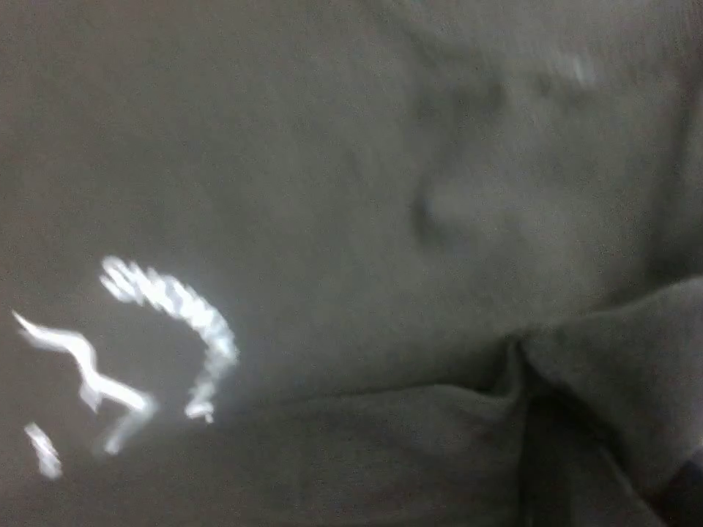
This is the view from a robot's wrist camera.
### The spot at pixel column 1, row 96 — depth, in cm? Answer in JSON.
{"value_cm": 15}

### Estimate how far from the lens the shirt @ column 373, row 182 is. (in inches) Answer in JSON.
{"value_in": 6}

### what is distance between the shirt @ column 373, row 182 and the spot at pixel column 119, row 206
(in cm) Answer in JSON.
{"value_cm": 6}

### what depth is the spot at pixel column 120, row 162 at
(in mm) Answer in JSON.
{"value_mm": 153}

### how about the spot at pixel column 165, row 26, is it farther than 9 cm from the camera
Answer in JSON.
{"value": true}

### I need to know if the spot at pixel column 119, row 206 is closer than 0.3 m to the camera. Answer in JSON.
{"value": true}

